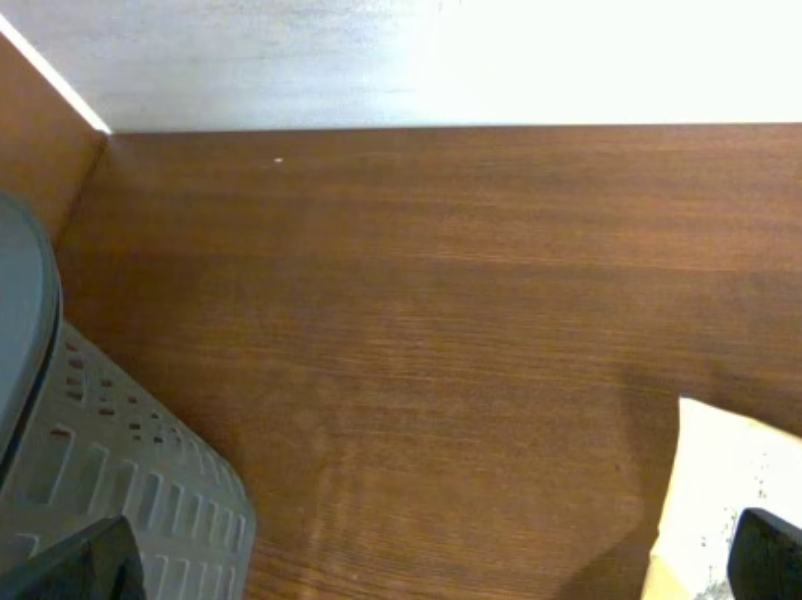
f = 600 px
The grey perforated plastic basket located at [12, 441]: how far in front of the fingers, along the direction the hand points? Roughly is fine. 3in.
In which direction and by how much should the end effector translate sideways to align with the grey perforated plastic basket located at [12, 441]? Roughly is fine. Left by 5in.
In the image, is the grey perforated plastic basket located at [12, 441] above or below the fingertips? Above.
